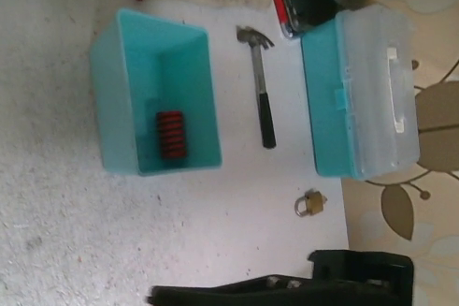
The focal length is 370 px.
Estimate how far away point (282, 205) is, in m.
0.575
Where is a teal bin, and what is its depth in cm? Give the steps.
Location: (150, 61)
Opposite edges: (145, 15), (163, 172)
Apparent size = sqrt((163 - 145)**2 + (172 - 15)**2) = 158 px
Physical size ~ 16.2 cm
Distance = focal length * physical size / apparent size = 370 * 16.2 / 158 = 37.9 cm
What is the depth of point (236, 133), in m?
0.507
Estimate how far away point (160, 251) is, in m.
0.418
